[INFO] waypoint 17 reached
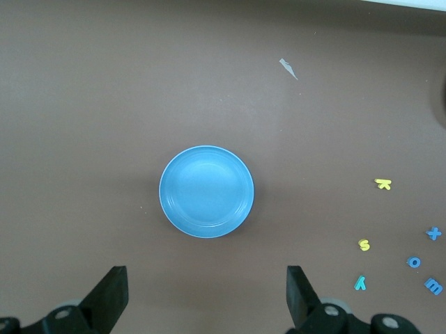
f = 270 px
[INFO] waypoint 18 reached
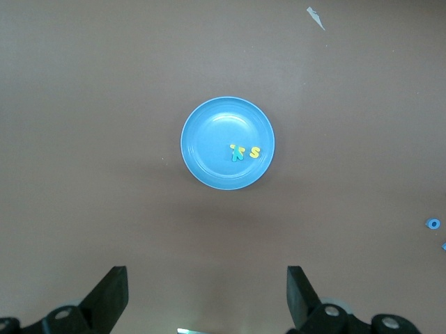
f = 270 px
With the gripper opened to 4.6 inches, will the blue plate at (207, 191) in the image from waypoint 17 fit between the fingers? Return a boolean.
False
